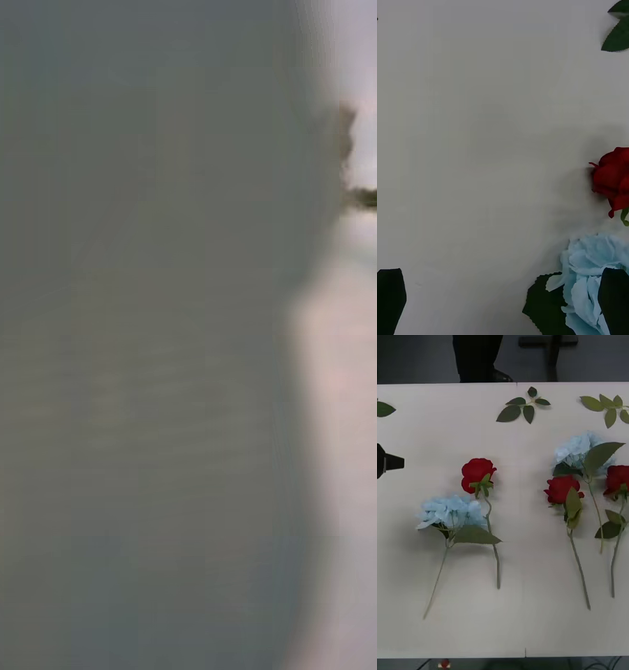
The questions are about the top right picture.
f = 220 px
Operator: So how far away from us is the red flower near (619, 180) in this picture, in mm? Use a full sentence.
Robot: The red flower near (619, 180) appears at a camera distance of 232 mm.
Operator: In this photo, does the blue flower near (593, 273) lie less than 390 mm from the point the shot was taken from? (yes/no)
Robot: yes
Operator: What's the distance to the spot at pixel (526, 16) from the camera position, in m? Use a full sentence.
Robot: From the viewpoint of this photo, the spot at pixel (526, 16) is 0.295 m away.
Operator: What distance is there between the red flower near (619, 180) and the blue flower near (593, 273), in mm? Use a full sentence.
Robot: As the crow flies, the red flower near (619, 180) to the blue flower near (593, 273) is 98 mm.
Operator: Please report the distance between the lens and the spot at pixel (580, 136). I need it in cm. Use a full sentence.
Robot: In camera coordinates, the spot at pixel (580, 136) has a depth of 29.7 cm.
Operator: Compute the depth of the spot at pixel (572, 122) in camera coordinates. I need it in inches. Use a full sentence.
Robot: In this image, the depth of the spot at pixel (572, 122) is roughly 11.7 in.
